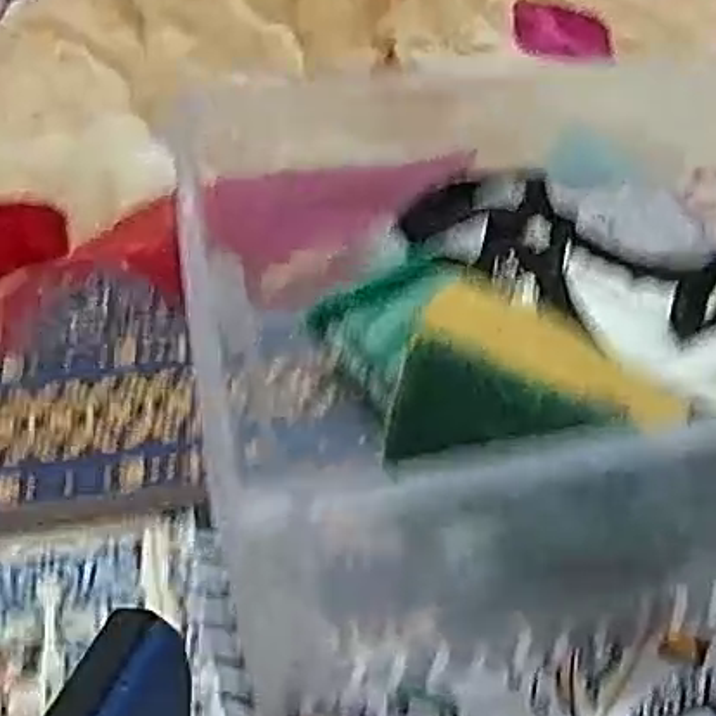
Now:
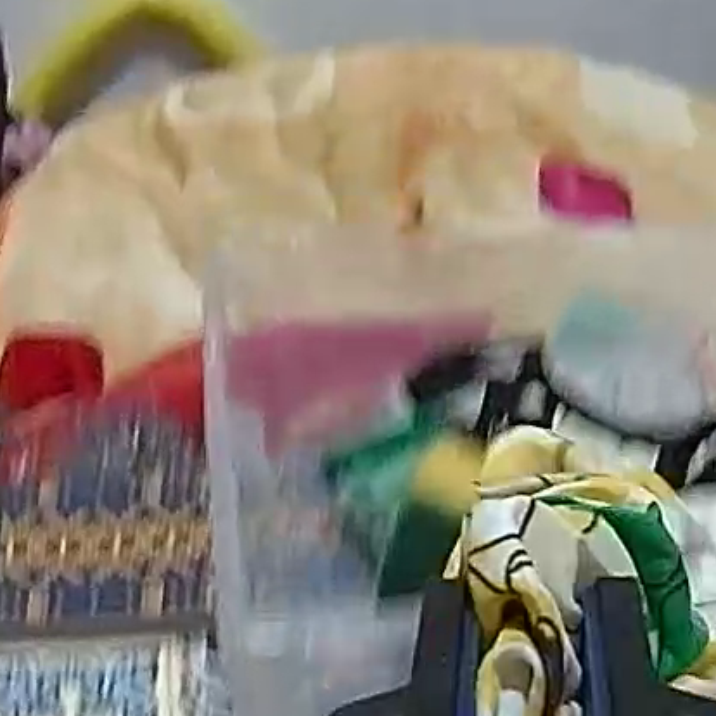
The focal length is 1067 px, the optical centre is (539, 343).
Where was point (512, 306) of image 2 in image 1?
[496, 148]
